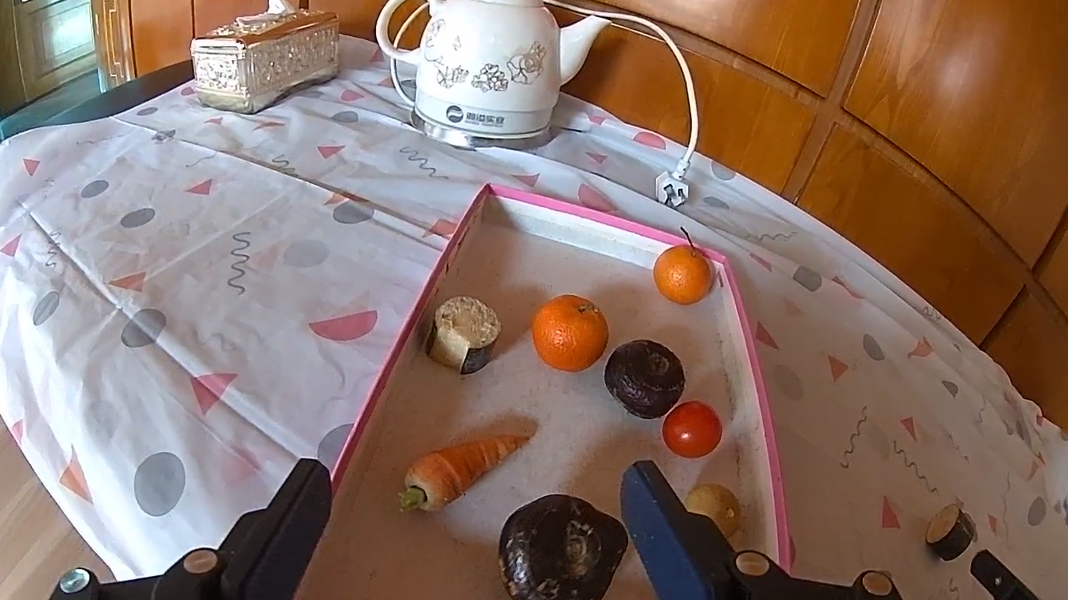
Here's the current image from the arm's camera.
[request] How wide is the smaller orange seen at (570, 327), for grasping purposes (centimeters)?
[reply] I'd estimate 3.8 cm.
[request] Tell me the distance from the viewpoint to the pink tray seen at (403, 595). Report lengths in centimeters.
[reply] It's 15.9 cm away.
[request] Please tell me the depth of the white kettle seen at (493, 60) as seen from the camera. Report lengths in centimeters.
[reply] About 38.0 cm from the camera.
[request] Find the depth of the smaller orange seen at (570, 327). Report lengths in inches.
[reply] Looks like 8.9 in.
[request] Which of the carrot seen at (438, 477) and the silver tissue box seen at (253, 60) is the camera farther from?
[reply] It would be the silver tissue box.
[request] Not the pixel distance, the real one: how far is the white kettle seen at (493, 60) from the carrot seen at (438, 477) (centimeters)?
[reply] Close to 36.9 cm.
